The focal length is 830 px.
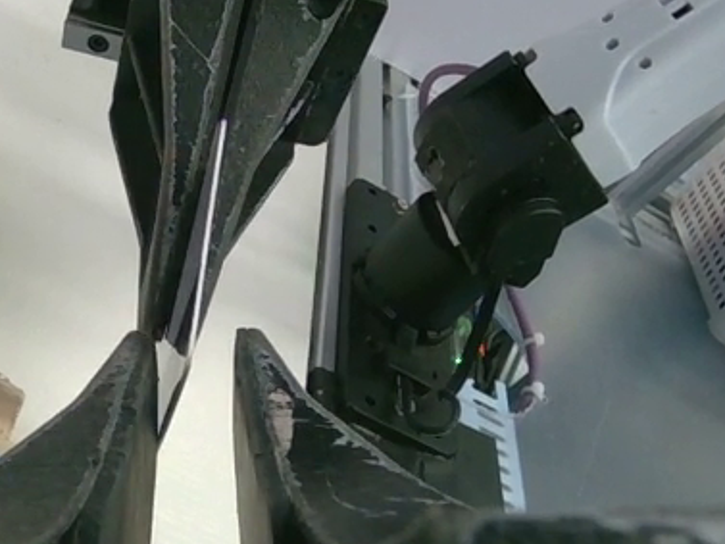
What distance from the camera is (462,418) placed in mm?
468

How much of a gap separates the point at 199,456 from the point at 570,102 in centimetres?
22.8

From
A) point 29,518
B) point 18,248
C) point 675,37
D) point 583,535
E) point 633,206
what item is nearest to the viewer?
point 583,535

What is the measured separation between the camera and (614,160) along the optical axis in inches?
15.68

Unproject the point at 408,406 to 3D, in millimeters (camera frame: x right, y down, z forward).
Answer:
(21, 68, 435)

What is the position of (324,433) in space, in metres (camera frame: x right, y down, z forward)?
(-0.005, 0.018, 0.096)

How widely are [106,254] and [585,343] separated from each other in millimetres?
355

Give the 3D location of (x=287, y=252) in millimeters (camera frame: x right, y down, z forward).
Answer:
(-44, -11, 481)

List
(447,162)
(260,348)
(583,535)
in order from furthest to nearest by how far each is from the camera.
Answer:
(447,162), (260,348), (583,535)

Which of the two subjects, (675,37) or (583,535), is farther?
(675,37)

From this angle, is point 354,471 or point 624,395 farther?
point 624,395

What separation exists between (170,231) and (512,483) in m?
0.34

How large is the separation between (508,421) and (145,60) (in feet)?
1.16

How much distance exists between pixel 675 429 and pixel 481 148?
11.60 inches

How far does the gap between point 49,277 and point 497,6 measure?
48.6cm

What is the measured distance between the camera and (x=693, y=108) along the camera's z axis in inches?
15.54

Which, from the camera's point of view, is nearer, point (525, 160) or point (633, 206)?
point (525, 160)

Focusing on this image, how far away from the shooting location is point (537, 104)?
40.2 centimetres

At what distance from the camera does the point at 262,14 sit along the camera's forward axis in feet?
0.55

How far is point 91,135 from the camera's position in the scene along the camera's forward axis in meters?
0.44

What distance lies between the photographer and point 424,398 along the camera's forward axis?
0.45m

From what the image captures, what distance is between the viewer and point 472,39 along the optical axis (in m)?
0.73

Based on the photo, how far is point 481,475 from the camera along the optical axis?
44.6cm
